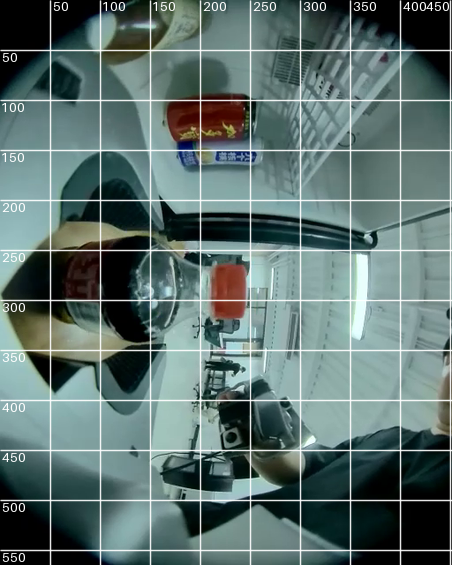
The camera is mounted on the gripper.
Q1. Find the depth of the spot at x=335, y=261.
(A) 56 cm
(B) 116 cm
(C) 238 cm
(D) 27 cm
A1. (C)

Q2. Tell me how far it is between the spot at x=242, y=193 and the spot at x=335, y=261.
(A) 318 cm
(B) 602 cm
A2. (A)

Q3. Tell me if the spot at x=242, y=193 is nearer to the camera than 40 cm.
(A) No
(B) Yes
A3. (B)

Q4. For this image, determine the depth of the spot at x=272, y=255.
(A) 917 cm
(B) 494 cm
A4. (B)

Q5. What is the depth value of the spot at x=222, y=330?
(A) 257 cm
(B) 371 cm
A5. (B)

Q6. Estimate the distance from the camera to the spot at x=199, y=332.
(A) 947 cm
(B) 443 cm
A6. (B)

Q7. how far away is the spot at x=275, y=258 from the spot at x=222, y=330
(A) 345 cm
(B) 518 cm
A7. (A)

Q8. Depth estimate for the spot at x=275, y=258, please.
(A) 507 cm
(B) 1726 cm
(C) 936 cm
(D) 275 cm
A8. (A)

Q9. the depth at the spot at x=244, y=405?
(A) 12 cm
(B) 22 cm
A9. (A)

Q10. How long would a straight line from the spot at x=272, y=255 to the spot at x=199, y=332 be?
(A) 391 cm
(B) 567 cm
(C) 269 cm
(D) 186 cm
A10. (A)

